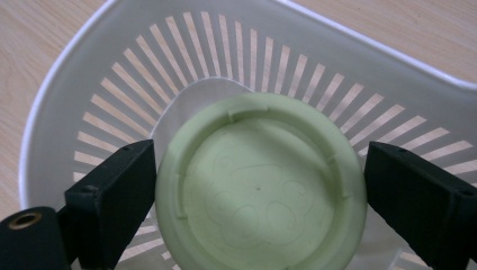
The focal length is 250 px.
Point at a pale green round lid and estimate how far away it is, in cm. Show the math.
Position in the image: (260, 194)
Endpoints: (158, 181), (363, 181)
Apparent size = 363 − 158 = 205 px
Actual size ≈ 6.8 cm
Distance = focal length × actual size ÷ apparent size = 250 × 6.8 ÷ 205 = 8.3 cm
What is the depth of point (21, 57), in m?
0.21
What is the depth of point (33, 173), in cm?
7.1
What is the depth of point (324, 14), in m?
0.21
